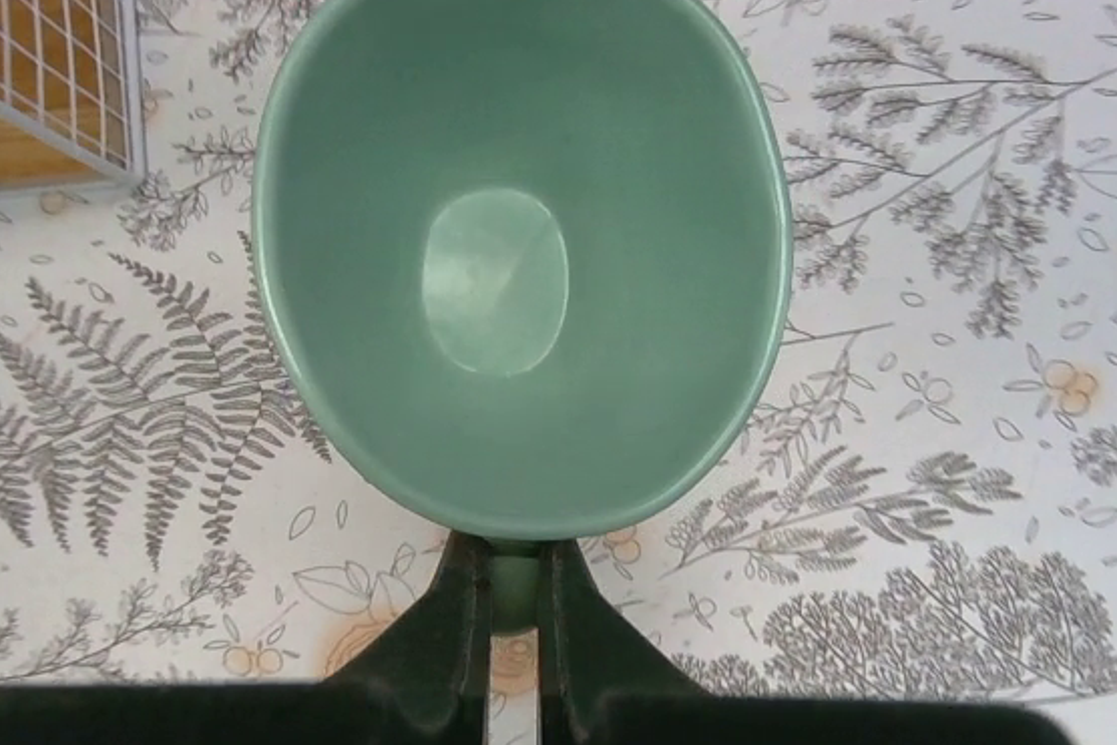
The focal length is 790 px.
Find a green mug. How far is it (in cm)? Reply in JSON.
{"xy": [517, 256], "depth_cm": 15.4}
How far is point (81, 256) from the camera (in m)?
0.253
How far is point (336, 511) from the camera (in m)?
0.250
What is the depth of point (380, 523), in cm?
24.9
